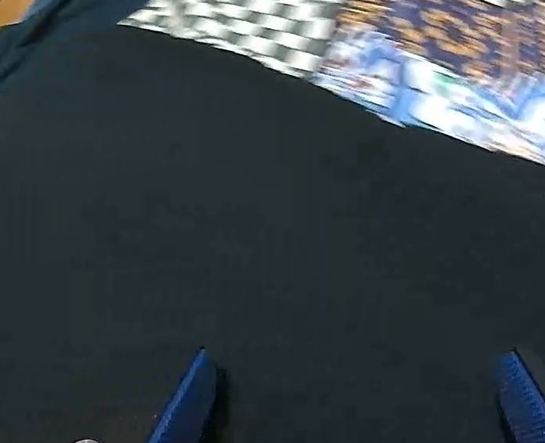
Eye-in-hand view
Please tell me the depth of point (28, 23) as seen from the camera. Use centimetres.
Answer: 45.6 centimetres
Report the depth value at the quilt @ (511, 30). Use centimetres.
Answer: 29.4 centimetres
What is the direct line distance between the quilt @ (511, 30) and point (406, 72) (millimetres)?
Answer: 123 millimetres
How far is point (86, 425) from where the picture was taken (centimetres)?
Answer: 11.7 centimetres
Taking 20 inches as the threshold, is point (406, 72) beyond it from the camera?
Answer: no
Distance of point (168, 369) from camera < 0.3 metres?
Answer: yes
